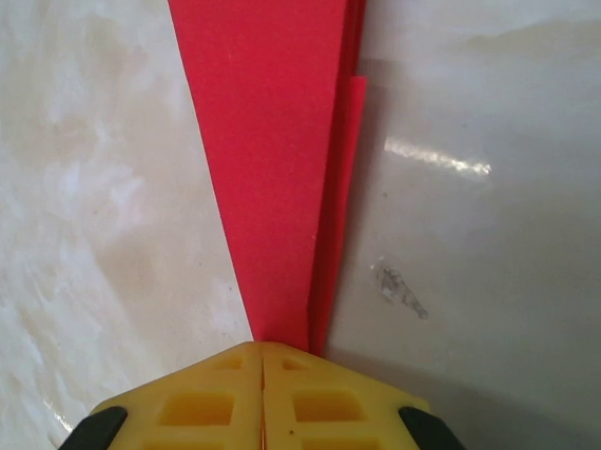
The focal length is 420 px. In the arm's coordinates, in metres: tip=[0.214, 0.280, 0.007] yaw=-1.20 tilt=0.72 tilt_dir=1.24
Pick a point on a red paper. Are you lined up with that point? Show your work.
Red paper: pixel (267, 20)
Spot straight below the gripper: (270, 361)
Error right in the image ≈ 0.004 m
Error up in the image ≈ 0.074 m
Image right, in the arm's axes = (cos(yaw), sin(yaw)) = (cos(-1.20), sin(-1.20)) = (0.362, -0.932)
Image up, in the arm's axes = (-sin(yaw), cos(yaw)) = (0.932, 0.362)
Move = error right × image right + error up × image up = 0.004 × (0.362, -0.932) + 0.074 × (0.932, 0.362) = (0.070, 0.023) m
New position = tip + move = (0.214, 0.280) + (0.070, 0.023) = (0.284, 0.303) m
Length of the move = √(0.070² + 0.023²) = 0.074 m
Lined up (within 0.02 m)? 0.074 ≥ 0.02, so no
